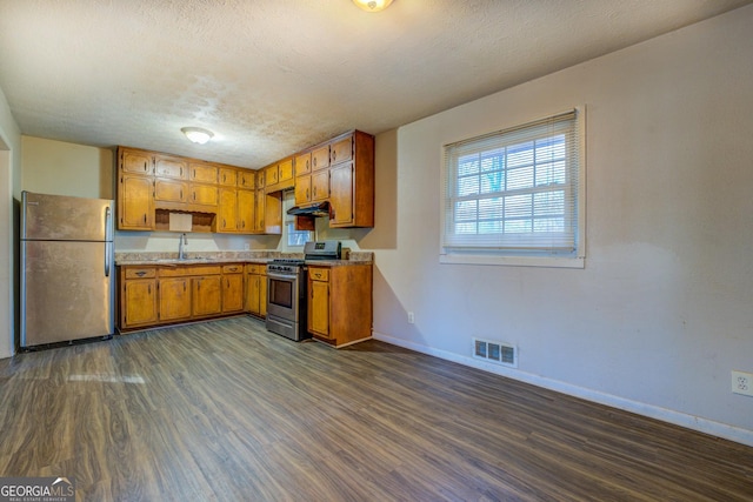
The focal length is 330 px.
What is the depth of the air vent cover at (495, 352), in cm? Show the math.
Edge pixels: (473, 348), (516, 356)
True span ≈ 38.8 cm
Span in the image = sqrt((516 - 473)^2 + (356 - 348)^2) = 44 px
Depth = focal length * true span / span in the image = 330 * 38.8 / 44 = 291.0 cm
